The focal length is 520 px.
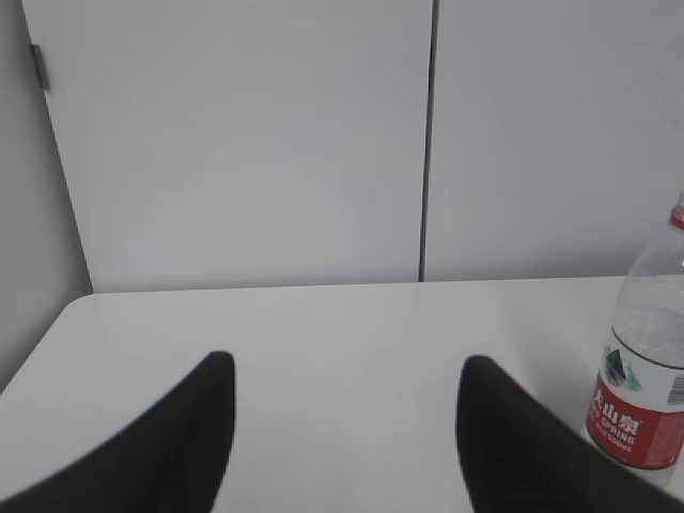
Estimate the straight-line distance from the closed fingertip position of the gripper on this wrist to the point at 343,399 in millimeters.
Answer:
353

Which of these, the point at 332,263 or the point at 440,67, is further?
the point at 332,263

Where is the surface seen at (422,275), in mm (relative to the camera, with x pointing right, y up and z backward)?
(99, -46, -647)

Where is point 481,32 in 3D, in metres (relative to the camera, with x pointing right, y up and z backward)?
(0.139, 0.205, -0.528)

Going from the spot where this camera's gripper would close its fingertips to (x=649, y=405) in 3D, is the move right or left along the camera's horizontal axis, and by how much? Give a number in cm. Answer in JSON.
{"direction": "right", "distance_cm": 18.9}

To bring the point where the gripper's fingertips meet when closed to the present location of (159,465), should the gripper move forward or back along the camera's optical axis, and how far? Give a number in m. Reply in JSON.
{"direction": "back", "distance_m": 0.045}

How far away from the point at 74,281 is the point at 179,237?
13.9 cm

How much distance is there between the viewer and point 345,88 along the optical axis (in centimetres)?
54.5

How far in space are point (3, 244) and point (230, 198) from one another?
0.720 feet

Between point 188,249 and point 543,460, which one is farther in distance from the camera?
point 188,249

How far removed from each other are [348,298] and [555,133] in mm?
292

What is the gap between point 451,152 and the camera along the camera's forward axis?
0.582m

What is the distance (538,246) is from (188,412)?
0.613m

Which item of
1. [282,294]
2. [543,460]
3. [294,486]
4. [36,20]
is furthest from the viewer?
[282,294]

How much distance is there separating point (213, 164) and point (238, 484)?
12.91 inches

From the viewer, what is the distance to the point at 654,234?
2.127ft

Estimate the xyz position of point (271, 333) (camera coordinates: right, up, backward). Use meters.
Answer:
(-0.072, -0.099, -0.542)

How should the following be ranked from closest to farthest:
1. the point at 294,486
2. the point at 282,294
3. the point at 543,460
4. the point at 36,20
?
the point at 543,460 → the point at 294,486 → the point at 36,20 → the point at 282,294

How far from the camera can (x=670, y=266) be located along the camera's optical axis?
1.020ft

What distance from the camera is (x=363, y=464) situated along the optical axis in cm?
39.6

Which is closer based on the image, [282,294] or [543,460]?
[543,460]

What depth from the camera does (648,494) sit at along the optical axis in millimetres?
70

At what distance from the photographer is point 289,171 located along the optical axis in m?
0.581

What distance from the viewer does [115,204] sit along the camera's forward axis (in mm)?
587

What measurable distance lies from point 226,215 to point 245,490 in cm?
31.0

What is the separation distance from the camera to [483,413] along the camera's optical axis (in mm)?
101

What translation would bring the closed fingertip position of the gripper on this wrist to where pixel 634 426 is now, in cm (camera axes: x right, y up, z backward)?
(18.6, -9.0, -22.1)
